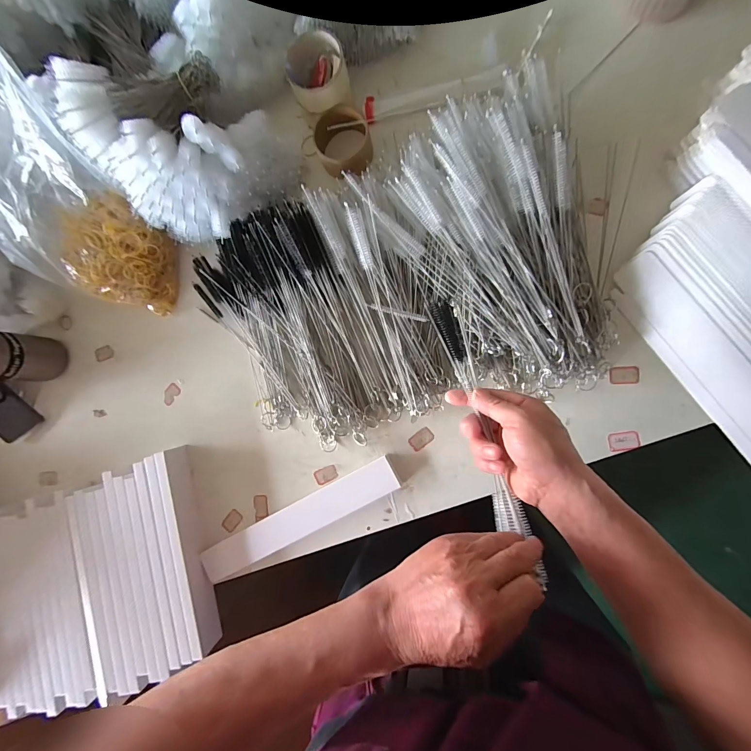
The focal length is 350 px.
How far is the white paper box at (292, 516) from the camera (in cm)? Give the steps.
Edge pixels: (205, 571), (394, 471)
Physical size ~ 32.7 cm
Apparent size = sqrt((394 - 205)**2 + (571 - 471)**2) = 214 px
Depth = focal length * physical size / apparent size = 350 * 32.7 / 214 = 53.5 cm
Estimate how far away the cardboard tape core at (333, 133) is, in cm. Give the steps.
Edge pixels: (341, 104), (341, 177)
Physical size ~ 10.9 cm
Apparent size = 177 - 104 = 73 px
Depth = focal length * physical size / apparent size = 350 * 10.9 / 73 = 52.3 cm
